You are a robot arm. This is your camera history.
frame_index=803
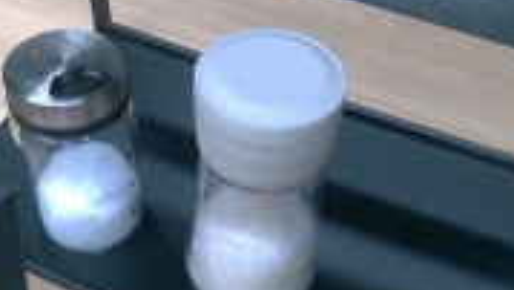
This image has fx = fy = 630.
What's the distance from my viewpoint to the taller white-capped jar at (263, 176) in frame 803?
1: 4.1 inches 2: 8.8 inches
2

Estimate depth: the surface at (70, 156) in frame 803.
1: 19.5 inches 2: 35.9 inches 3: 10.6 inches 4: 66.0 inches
3

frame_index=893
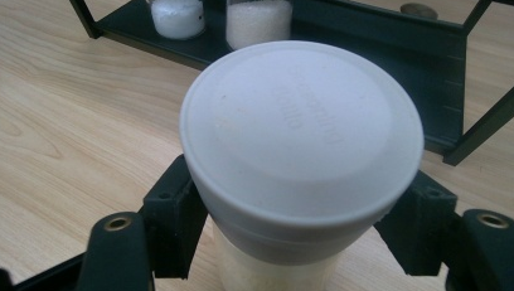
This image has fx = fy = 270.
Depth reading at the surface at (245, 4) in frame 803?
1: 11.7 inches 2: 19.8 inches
2

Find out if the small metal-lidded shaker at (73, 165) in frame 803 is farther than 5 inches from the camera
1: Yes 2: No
1

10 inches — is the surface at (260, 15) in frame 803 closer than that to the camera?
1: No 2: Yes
1

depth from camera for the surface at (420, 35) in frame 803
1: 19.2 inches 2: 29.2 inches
1

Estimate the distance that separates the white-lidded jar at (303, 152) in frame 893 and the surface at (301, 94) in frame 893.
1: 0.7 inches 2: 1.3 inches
1

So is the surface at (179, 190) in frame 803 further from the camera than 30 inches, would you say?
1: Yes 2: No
2

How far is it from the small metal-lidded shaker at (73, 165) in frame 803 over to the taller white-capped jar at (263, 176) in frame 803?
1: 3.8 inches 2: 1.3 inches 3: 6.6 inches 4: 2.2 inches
1

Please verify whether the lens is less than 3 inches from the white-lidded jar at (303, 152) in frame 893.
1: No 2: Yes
2

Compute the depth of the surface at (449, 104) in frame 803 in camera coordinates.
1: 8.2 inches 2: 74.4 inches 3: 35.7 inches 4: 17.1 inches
4

